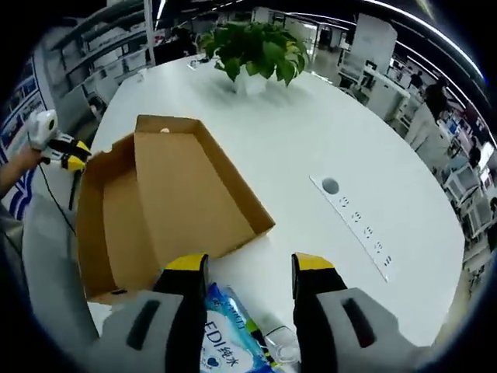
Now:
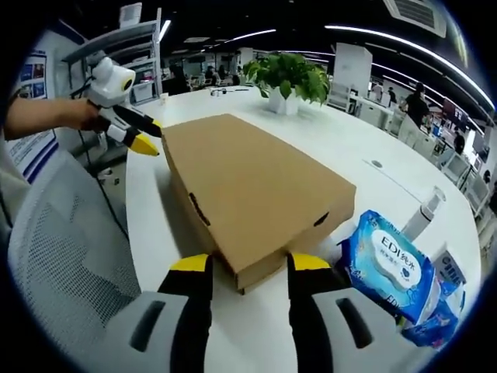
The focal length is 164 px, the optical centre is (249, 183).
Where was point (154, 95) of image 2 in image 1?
[147, 62]
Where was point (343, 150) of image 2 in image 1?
[284, 159]
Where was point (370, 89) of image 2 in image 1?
[391, 66]
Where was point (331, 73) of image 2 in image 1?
[350, 42]
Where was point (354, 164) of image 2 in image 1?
[284, 187]
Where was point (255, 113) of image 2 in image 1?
[211, 94]
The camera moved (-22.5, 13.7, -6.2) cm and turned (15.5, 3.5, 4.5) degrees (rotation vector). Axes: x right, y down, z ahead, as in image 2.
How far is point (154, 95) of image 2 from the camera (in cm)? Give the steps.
Same point in image 1: (147, 62)
Lens distortion: too large to triangulate
Depth by eye ≈ 172.0 cm
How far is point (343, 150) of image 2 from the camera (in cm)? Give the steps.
Same point in image 1: (284, 159)
Lens distortion: too large to triangulate
Depth by eye ≈ 42.5 cm
